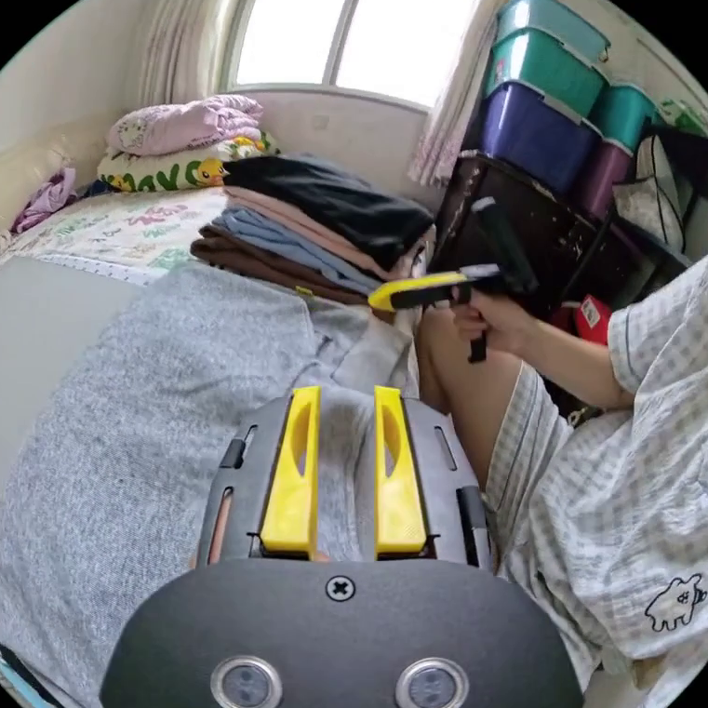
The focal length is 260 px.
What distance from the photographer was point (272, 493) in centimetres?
6.7

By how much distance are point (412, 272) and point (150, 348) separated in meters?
0.428

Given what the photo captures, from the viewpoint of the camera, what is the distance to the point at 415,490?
70 mm

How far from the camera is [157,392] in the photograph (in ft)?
0.738

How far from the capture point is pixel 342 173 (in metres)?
0.477

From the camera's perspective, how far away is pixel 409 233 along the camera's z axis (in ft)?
1.482

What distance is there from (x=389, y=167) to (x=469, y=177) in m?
0.627

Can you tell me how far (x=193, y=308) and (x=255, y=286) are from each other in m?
0.095

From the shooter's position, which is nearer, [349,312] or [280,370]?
[280,370]

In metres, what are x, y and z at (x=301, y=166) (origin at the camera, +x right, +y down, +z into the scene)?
(-0.095, -0.358, 0.423)

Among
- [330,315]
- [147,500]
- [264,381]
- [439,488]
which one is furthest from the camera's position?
[330,315]

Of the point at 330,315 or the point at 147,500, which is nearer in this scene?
the point at 147,500

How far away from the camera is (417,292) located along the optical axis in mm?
282

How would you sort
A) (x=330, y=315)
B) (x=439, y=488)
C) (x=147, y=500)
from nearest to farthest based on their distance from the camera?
1. (x=439, y=488)
2. (x=147, y=500)
3. (x=330, y=315)

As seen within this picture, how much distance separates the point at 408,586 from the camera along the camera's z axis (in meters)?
0.040

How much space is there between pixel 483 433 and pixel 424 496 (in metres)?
0.345

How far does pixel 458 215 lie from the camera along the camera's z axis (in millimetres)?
868

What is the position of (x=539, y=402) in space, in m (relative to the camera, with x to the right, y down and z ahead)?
(0.275, 0.065, 0.327)

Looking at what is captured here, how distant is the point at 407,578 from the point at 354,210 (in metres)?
0.468

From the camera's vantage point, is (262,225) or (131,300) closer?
(131,300)

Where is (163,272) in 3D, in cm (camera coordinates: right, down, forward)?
(-35.9, -16.5, 40.8)

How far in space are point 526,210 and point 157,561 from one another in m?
1.234

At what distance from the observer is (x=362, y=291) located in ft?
1.332
